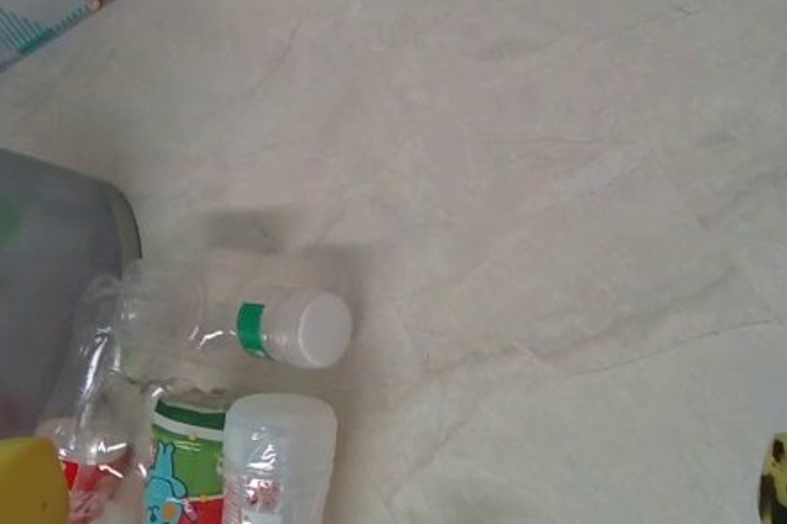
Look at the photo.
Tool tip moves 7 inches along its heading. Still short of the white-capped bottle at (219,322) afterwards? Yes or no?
Yes
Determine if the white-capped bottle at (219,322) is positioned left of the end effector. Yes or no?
Yes
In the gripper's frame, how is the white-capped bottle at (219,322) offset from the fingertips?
Left by 4.0 inches, down by 6.1 inches, forward by 9.8 inches
